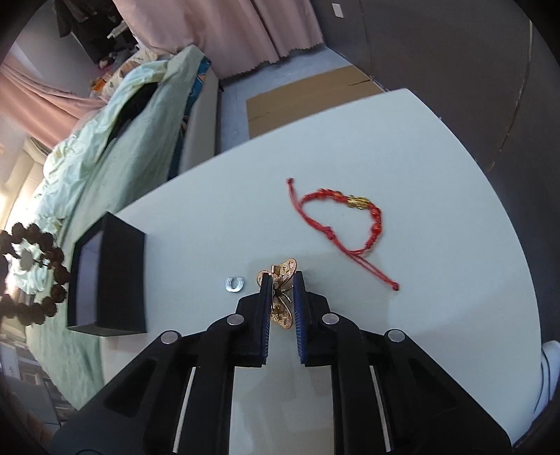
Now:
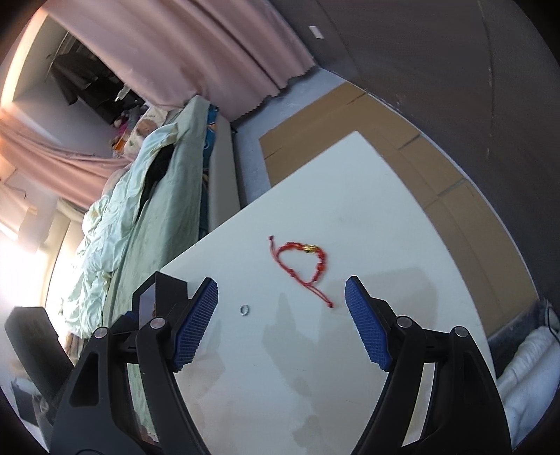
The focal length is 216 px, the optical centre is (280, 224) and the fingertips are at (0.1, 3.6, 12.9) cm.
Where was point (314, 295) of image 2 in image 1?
[364, 271]
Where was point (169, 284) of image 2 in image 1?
[121, 233]
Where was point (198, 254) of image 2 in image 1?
[168, 197]
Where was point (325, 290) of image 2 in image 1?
[379, 264]
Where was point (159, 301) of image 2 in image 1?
[104, 254]
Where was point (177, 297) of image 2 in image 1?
[130, 252]
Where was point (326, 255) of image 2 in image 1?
[381, 214]
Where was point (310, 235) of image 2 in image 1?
[346, 186]
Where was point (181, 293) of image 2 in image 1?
[137, 248]
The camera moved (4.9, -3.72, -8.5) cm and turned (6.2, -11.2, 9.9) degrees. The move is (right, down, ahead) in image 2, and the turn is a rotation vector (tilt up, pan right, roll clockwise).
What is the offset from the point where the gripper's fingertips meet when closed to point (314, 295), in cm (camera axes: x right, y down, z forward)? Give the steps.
In image 1: (364, 271)
Lens distortion: small
Corrected for the turn = (364, 271) rotated by (-6.2, 11.2, -9.9) degrees = (431, 281)
Shift in x = 431 - 314 = 117 px
Pixels from centre = 431 - 280 = 151 px
Depth = (focal length · move right - pixels from centre · move ahead) / shift = (216 · 4.9 - 151 · (-8.5)) / 117 = (1058.4 - (-1283.5)) / 117 = 2341.9 / 117 = 20.0 cm
Right of the camera ≈ 3.3 cm
Down from the camera ≈ 7.0 cm
From the fingertips = (right, down, depth) - fingertips = (3.3, 7.0, 20.0) - (0.1, 3.6, 12.9) = (3.2, 3.4, 7.1) cm
Between the fingers? no
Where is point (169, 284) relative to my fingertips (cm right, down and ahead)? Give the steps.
In image 1: (121, 233)
Lens distortion: too large to triangulate
Depth ≈ 29.3 cm
Right of the camera ≈ -17.2 cm
Down from the camera ≈ 9.4 cm
From the fingertips = (right, down, depth) - fingertips = (-17.2, 9.4, 29.3) - (0.1, 3.6, 12.9) = (-17.3, 5.8, 16.4) cm
Between the fingers? no
